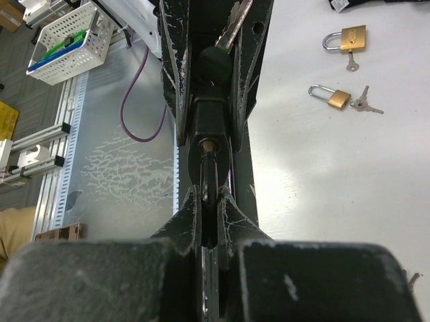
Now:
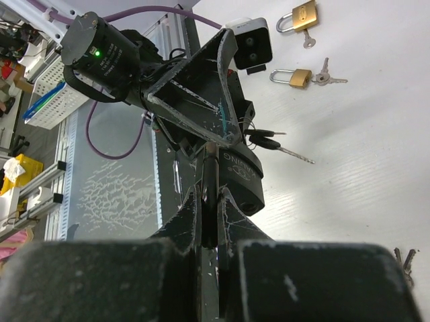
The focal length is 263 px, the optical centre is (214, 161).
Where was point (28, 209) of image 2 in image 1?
[21, 166]
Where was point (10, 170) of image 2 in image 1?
out of view
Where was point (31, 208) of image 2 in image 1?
[26, 166]
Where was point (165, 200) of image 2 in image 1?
[184, 186]
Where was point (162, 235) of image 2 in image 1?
on the gripper
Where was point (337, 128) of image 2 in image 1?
[367, 154]
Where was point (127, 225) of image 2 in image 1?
[139, 203]
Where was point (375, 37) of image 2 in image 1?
[416, 77]
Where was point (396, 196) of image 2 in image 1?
[411, 225]
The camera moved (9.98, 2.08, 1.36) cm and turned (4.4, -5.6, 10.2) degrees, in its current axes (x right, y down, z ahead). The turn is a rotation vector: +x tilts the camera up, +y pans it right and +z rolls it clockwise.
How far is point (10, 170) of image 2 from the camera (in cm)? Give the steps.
Match in image 1: out of view, so can't triangulate
Depth ≈ 276.7 cm
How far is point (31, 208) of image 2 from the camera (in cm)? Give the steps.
Match in image 1: (26, 166)
Lens distortion: small
Without the rotation = (26, 166) rotated by (-4.4, 5.6, -10.2) degrees = (66, 215)
Shift in x = 66 − 31 = 35 px
Pixels from centre = 66 − 214 = -148 px
Depth = (focal length × move right − pixels from centre × move ahead) ÷ shift = (263 × 9.98 − (-148) × 1.36) ÷ 35 = (2624.74 − (-201.28)) ÷ 35 = 2826.02 ÷ 35 = 80.7 cm
